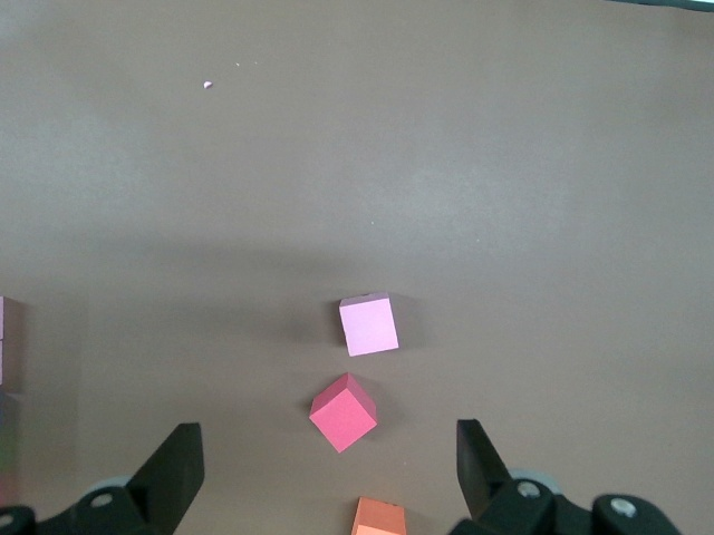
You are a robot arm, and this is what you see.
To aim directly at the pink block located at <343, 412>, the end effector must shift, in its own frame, down.
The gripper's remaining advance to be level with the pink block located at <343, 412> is 34 cm.
